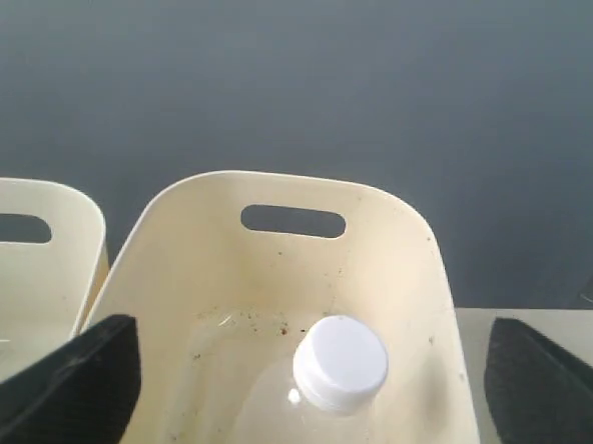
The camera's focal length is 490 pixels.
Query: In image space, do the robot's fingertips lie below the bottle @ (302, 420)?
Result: nope
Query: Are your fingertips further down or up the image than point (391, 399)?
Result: up
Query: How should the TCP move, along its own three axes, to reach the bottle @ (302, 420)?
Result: left 0.9 centimeters, down 18.1 centimeters and forward 17.4 centimeters
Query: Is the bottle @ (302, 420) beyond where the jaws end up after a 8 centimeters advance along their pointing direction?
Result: yep
